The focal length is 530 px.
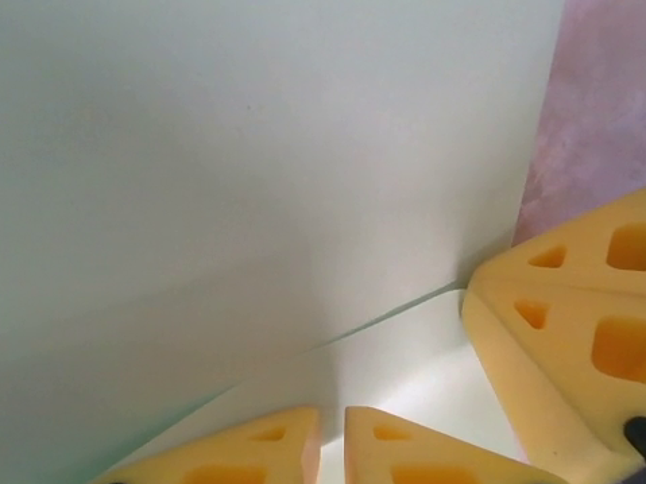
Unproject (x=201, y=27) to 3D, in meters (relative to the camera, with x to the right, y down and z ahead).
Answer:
(-0.013, -0.024, 0.058)

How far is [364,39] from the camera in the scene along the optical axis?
0.230 ft

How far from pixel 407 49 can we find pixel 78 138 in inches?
1.78

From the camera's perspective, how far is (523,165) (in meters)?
0.10

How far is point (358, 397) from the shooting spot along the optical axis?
0.318 feet

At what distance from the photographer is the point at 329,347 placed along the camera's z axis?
0.291 ft

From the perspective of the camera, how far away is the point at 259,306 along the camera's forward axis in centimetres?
7.8

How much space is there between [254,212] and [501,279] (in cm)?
4.6

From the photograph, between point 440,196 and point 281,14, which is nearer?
point 281,14

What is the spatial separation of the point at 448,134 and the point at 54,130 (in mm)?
58

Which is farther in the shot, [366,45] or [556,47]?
[556,47]

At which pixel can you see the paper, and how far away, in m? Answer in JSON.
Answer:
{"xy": [239, 138], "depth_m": 0.066}

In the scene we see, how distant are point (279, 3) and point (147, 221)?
30 millimetres

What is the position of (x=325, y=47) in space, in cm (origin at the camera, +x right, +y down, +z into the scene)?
(0.0, -2.5, 6.7)

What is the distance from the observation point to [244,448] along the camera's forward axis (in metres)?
0.07

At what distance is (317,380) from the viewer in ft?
0.29

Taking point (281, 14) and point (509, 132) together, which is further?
point (509, 132)

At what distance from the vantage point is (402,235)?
0.293ft
